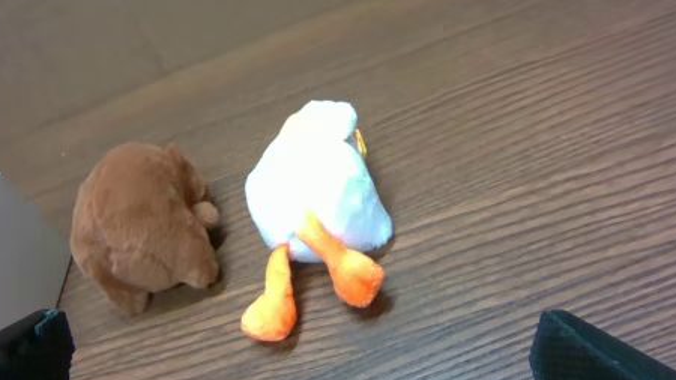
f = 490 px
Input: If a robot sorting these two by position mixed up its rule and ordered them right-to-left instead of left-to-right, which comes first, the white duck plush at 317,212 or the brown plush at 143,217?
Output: the white duck plush
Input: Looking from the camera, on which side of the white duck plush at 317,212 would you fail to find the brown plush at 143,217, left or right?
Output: right
